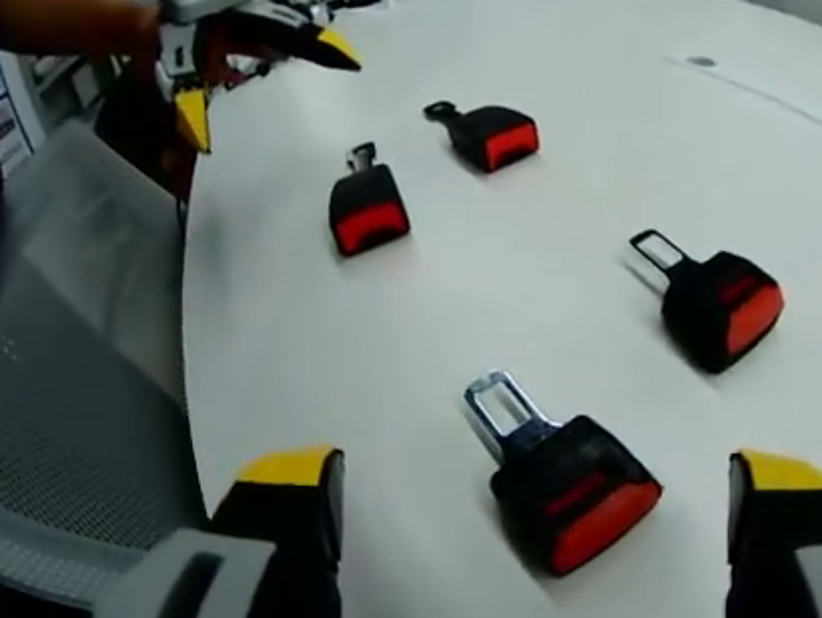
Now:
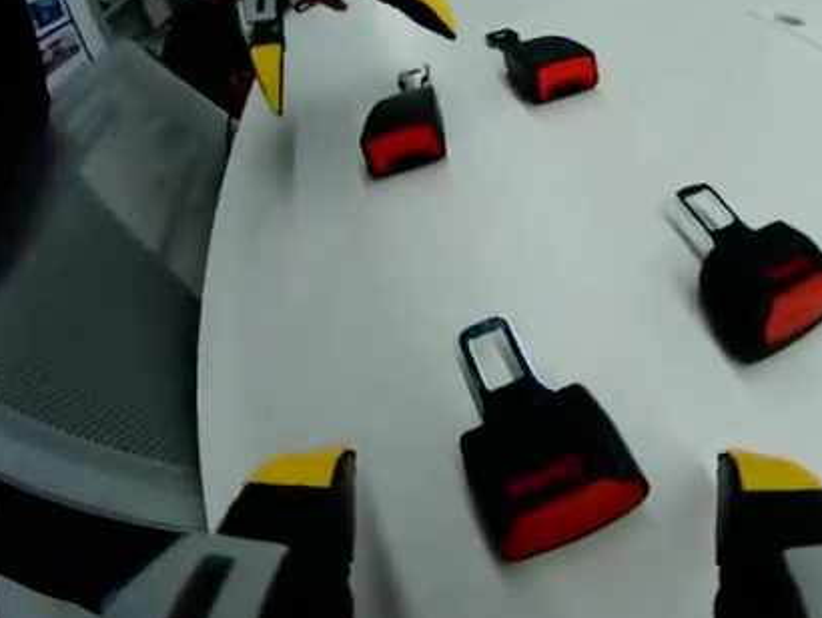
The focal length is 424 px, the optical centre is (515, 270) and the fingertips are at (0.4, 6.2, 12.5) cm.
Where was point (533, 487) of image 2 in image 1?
[570, 502]
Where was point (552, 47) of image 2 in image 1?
[494, 117]
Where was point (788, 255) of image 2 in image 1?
[735, 279]
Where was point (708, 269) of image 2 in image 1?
[668, 302]
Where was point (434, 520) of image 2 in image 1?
[476, 559]
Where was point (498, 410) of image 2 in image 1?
[514, 451]
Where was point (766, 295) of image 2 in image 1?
[723, 316]
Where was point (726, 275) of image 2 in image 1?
[685, 305]
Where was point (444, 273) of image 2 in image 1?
[431, 338]
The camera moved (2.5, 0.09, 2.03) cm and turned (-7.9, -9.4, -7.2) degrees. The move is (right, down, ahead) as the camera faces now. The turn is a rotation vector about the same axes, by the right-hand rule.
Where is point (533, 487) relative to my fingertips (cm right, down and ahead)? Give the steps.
Match in image 1: (570, 502)
Lens distortion: large, but it has little effect on this depth
Corrected for the turn = (570, 502) rotated by (7.9, 9.4, 7.2) degrees = (611, 445)
Shift in x = 611 - 533 = 78 px
Pixels from centre = 611 - 515 = 96 px
Depth = (focal length * move right - pixels from centre * move ahead) / shift = (424 * 2.5 - 96 * 2.03) / 78 = (1060 - 194.88) / 78 = 865.12 / 78 = 11.1 cm
Right of the camera ≈ 0.5 cm
Down from the camera ≈ 6.3 cm
From the fingertips = (right, down, depth) - fingertips = (0.5, 6.3, 11.1) - (0.4, 6.2, 12.5) = (0.1, 0.1, -1.4) cm
Between the fingers? yes
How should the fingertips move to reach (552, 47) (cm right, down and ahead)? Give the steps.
Match in image 1: (494, 117)
Lens distortion: too large to triangulate
Estimated depth ≈ 27.5 cm
Right of the camera ≈ 2.6 cm
Down from the camera ≈ -16.2 cm
From the fingertips = (right, down, depth) - fingertips = (2.6, -16.2, 27.5) - (0.4, 6.2, 12.5) = (2.2, -22.4, 15.0) cm
Between the fingers? no
